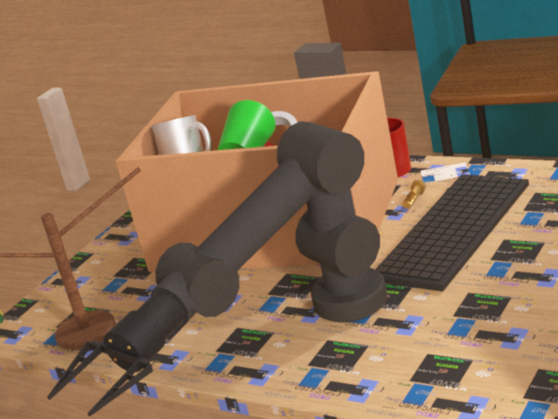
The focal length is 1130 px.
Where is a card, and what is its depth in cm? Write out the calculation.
Pixel: (444, 173)
Opposite edges: (422, 177), (468, 168)
Span in the image = √((468 - 422)² + (177 - 168)²) = 47 px
True span ≈ 8.6 cm
Depth = focal length × true span / span in the image = 1130 × 8.6 / 47 = 206.8 cm
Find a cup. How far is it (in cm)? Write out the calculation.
Pixel: (247, 126)
Opposite edges: (225, 125), (275, 125)
Span in the image = 275 - 225 = 50 px
True span ≈ 9.1 cm
Depth = focal length × true span / span in the image = 1130 × 9.1 / 50 = 205.7 cm
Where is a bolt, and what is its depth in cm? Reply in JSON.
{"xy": [414, 193], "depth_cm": 203.5}
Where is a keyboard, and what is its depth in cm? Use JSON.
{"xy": [451, 231], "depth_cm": 188.6}
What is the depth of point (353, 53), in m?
4.889
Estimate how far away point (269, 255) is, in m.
1.932
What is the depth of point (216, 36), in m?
5.523
